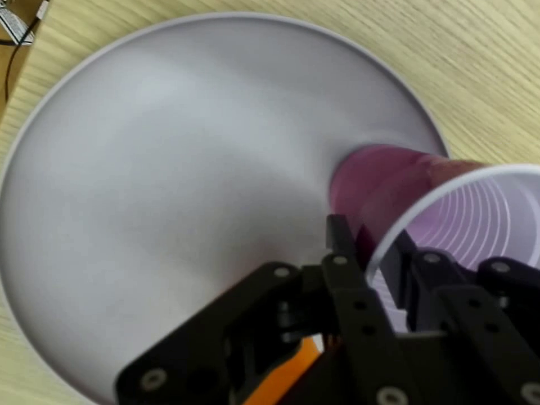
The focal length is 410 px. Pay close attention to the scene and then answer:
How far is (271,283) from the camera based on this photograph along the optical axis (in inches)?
4.51

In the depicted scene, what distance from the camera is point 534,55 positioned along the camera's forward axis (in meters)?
0.232

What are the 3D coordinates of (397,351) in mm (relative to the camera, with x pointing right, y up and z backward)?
(25, -30, -80)

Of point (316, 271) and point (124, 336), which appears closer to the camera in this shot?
point (316, 271)

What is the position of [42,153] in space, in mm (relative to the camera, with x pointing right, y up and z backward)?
(-117, 25, -218)

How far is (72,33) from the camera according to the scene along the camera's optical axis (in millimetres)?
206

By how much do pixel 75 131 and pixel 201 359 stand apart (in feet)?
0.554

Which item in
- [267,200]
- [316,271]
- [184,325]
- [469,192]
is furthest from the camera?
[267,200]

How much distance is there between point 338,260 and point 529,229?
0.381ft

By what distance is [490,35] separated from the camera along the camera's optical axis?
0.741 feet

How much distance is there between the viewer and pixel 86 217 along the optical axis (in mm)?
233

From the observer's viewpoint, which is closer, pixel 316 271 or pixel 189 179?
pixel 316 271

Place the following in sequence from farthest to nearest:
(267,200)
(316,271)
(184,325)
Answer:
(267,200), (316,271), (184,325)

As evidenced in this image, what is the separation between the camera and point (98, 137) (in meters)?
0.219

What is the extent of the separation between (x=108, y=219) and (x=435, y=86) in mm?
200

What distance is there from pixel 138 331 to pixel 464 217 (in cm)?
20.5

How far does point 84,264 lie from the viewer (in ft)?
0.791

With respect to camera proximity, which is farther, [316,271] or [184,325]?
[316,271]

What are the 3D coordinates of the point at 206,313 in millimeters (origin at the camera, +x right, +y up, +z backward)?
(-16, -28, -104)

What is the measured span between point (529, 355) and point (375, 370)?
0.030 metres

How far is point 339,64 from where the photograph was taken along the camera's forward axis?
217mm

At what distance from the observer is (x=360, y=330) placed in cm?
8.9

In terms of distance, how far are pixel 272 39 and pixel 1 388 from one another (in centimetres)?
26.3
